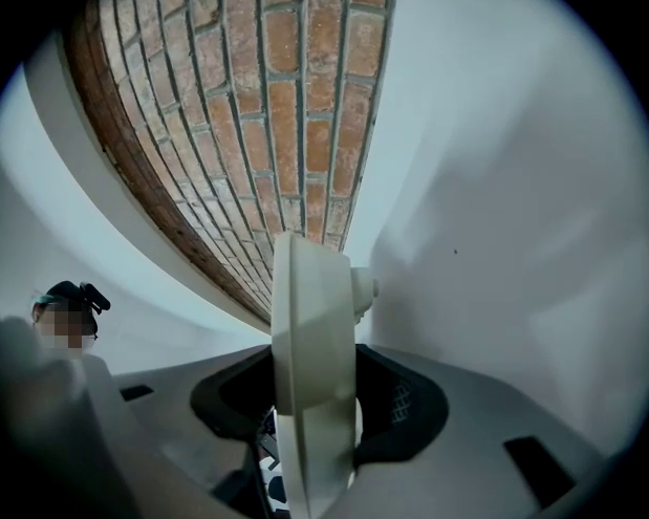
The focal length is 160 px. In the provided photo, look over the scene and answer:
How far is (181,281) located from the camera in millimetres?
533

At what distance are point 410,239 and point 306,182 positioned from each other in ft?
0.862

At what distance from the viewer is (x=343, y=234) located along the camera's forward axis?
450 mm

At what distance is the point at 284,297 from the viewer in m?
0.080

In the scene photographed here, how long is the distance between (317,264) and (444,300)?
85 millimetres

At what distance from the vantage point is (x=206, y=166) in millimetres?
275

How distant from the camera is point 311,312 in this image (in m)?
0.082

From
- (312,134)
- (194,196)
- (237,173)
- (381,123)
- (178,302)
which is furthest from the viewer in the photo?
(178,302)

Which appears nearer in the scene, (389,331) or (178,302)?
(389,331)

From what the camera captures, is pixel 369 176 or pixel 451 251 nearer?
pixel 451 251

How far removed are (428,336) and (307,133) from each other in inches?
12.80

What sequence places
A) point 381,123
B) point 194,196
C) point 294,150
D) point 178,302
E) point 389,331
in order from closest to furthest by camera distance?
point 389,331, point 381,123, point 294,150, point 194,196, point 178,302

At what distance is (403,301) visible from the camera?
14.2cm

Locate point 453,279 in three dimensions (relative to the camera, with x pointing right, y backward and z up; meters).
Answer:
(0.079, -0.081, -0.012)

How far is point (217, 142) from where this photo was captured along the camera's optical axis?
0.234m

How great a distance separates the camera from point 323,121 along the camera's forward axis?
0.215 metres

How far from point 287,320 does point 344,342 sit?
0.035 meters

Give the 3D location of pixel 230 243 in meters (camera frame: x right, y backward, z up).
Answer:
(-0.337, -0.516, 0.058)

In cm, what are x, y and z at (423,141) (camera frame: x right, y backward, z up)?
(8.4, -10.5, 10.2)

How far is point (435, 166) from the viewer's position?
9.5 cm

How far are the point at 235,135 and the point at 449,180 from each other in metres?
0.340

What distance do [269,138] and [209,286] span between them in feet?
2.623

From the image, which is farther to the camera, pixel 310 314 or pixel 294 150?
pixel 294 150
